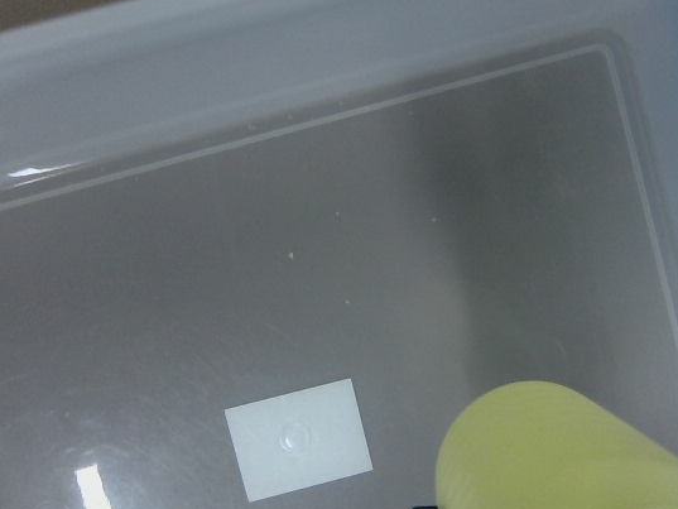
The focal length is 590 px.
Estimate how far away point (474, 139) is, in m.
0.204
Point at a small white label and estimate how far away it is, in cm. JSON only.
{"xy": [298, 440], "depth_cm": 20.6}
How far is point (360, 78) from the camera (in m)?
0.198
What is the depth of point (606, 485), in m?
0.111
